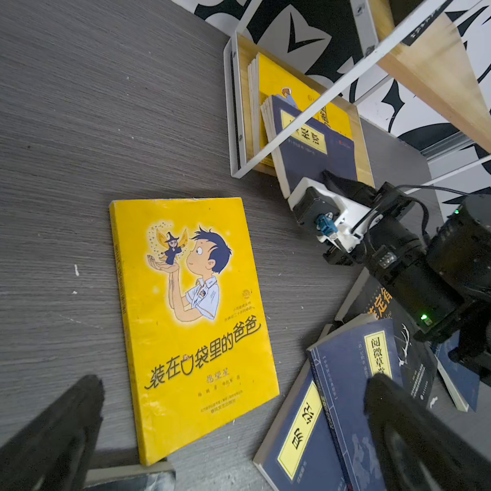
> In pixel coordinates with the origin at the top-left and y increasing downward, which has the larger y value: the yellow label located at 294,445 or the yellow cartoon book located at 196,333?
the yellow label
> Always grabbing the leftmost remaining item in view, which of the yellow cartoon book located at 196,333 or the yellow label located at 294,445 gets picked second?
the yellow label
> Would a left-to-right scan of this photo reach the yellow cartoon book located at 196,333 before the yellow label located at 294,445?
yes
